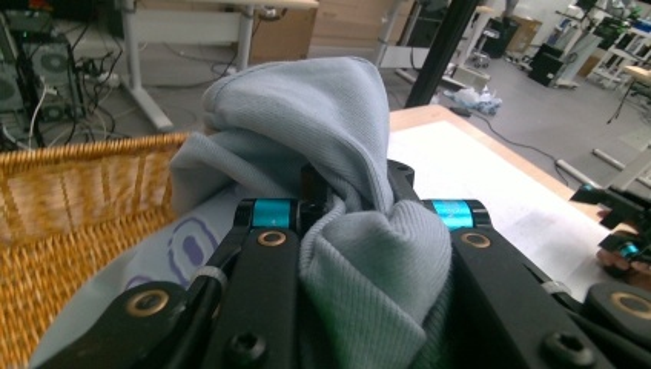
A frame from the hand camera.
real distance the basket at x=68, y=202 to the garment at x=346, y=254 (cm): 32.2
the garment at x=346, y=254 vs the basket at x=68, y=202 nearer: garment
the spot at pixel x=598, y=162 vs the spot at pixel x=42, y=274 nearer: spot at pixel x=42, y=274
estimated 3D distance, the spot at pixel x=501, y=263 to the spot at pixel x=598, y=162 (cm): 329.1
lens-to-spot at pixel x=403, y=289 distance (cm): 6.3
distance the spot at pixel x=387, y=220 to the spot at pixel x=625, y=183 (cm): 306.0
